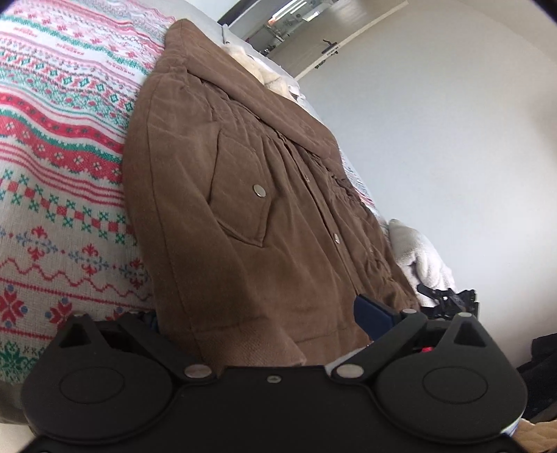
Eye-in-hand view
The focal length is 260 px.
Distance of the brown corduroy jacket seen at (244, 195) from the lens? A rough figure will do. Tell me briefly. Estimated at 226 mm.
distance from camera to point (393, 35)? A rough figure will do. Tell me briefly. Approximately 1534 mm.
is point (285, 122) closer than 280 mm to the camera no
